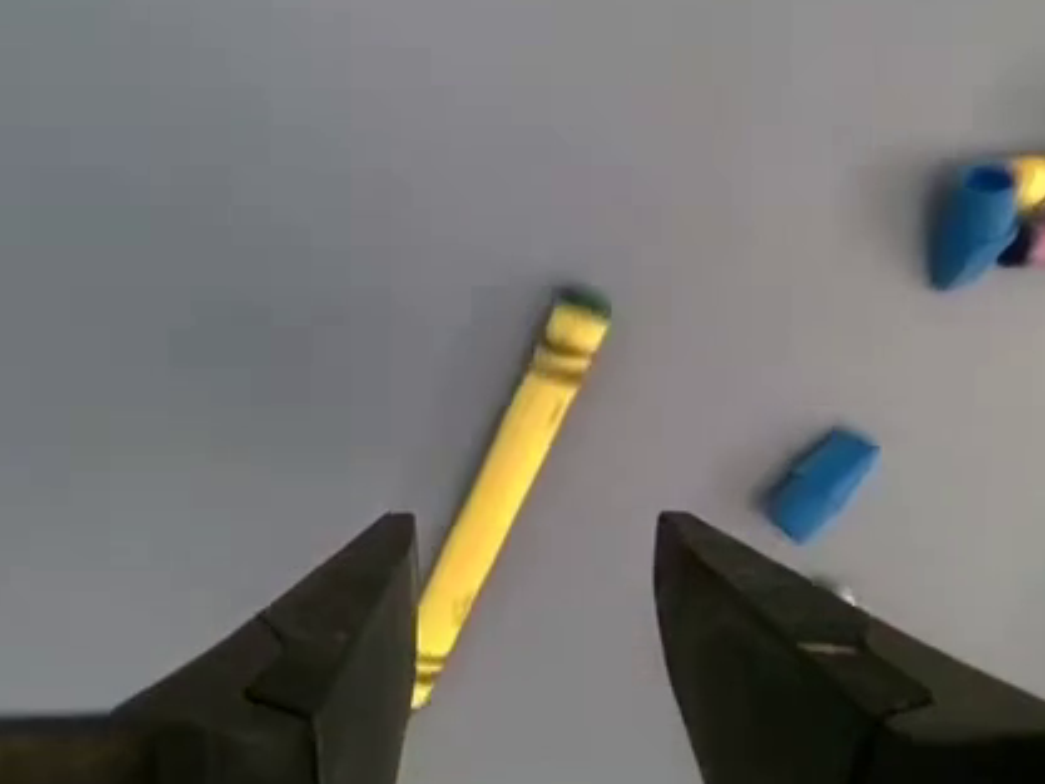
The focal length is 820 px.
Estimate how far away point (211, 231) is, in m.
0.108
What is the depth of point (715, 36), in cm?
11.9
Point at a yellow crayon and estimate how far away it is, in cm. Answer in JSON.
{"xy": [580, 316], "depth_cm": 12.7}
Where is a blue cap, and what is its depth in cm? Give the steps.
Pixel: (813, 492)
Endpoints: (778, 527), (866, 438)
Size in the image = √((866 - 778)² + (527 - 438)²) = 125 px
Real size ≈ 2.5 cm
Depth = focal length × real size / size in the image = 820 × 2.5 / 125 = 16.4 cm
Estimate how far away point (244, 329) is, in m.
0.115
